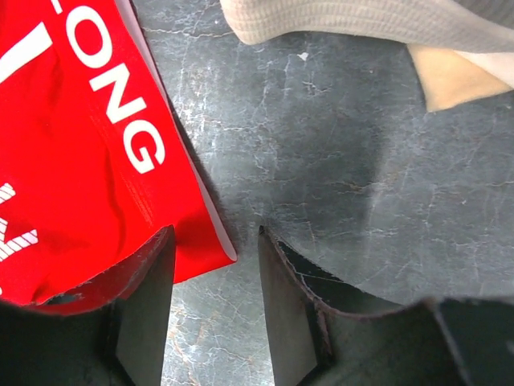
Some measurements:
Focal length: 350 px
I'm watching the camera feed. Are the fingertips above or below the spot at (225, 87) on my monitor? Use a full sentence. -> The fingertips appear below the spot at (225, 87) in the 2D image.
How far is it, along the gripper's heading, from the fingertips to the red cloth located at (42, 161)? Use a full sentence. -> Moving straight along its axis, the tool tip reaches the level of the red cloth located at (42, 161) after 3.8 cm.
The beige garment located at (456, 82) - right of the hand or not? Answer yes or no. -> yes
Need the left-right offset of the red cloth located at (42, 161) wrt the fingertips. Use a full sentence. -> Lining my fingers up with the red cloth located at (42, 161) takes a sideways move of 8.5 cm to the left.
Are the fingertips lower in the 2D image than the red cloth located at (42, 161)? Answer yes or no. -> Yes.
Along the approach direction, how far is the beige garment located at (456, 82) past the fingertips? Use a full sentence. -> Looking down the gripper's axis, the fingertips are behind the beige garment located at (456, 82) by 1.4 cm.
